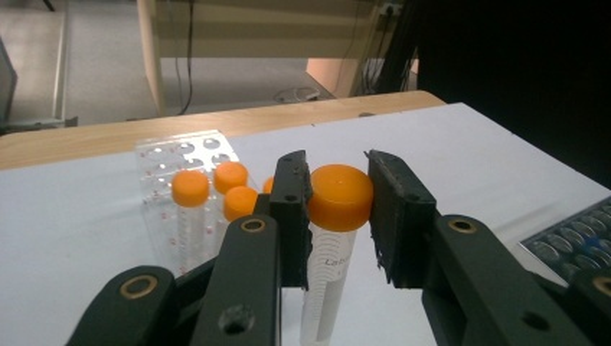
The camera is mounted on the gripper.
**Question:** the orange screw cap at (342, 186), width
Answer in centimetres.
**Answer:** 1.8

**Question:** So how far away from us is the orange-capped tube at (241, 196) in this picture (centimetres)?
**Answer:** 17.7

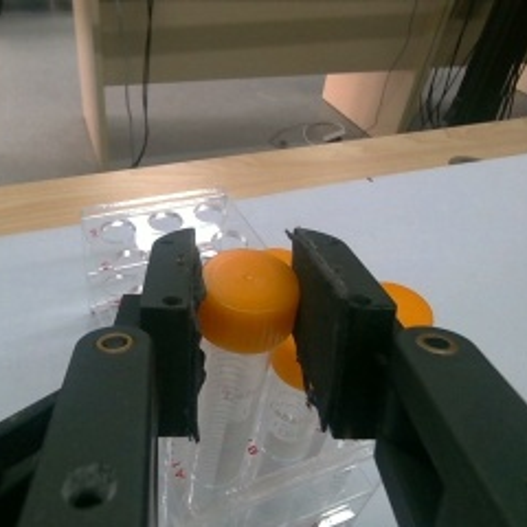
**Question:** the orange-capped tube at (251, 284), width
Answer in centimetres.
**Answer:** 1.8

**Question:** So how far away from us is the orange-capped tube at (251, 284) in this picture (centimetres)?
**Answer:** 10.2

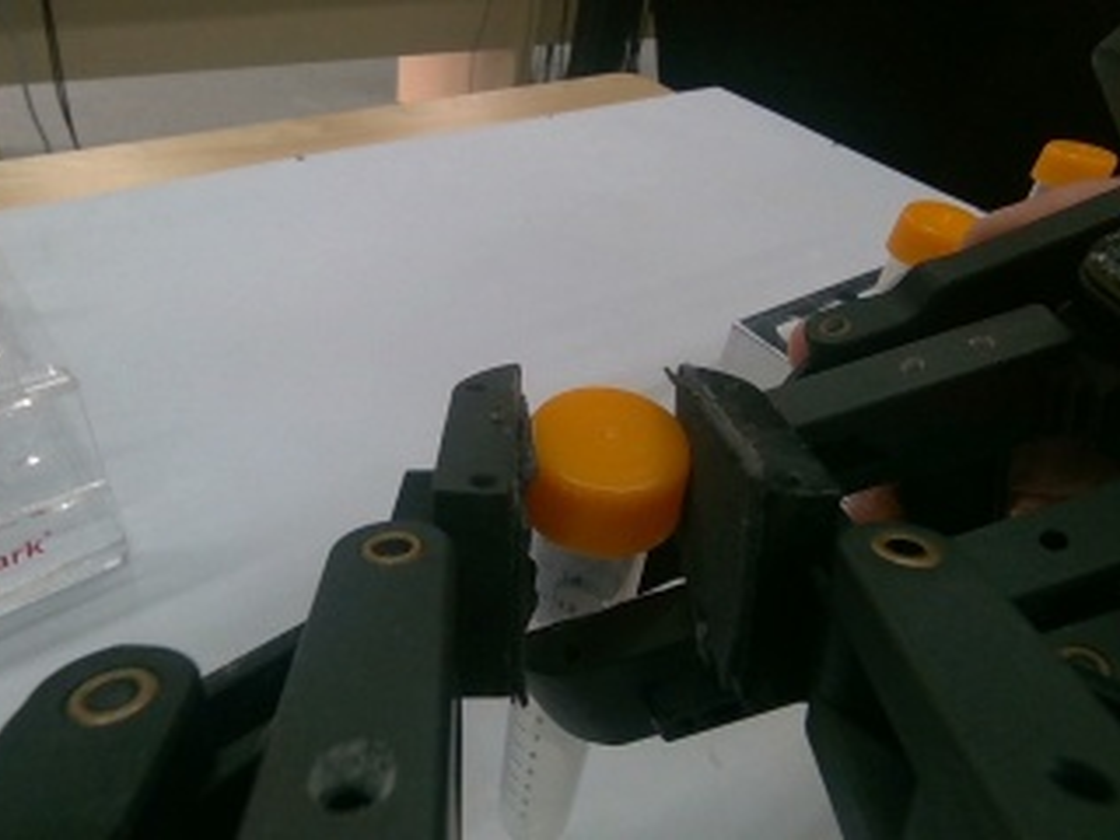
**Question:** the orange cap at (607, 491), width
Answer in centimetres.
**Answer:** 1.8

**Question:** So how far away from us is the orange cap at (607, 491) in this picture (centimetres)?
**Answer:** 8.9

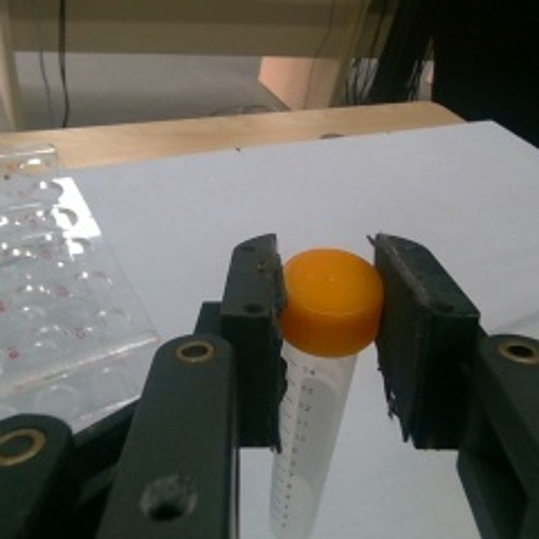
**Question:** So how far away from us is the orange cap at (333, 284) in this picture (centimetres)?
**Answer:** 9.5

